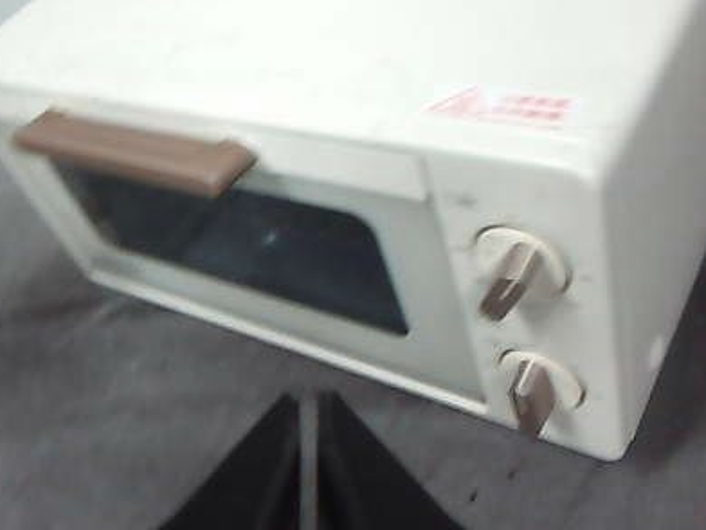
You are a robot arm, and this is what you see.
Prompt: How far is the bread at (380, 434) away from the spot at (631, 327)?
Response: No bread in view, so I can't say.

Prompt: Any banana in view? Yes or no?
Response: no

